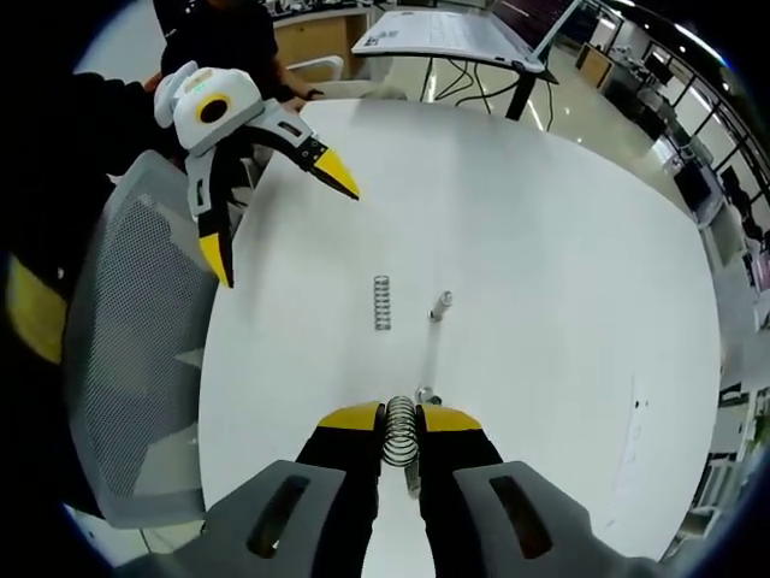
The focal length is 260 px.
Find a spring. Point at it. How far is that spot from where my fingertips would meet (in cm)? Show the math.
Where the fingertips would meet: pixel (401, 409), depth ≈ 12.5 cm
Spring: pixel (380, 282), depth ≈ 26.0 cm
Ahead = object depth − fingertip depth = 26.0 − 12.5 = 13.5 cm
Right of the fingertips ≈ -1.8 cm
Down from the fingertips ≈ -7.3 cm
Total distance = √(ahead² + right² + down²) = √(13.5² + (-1.8)² + (-7.3)²) = 15.5 cm
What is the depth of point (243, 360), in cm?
23.2
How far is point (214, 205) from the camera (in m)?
0.17
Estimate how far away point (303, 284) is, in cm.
25.8
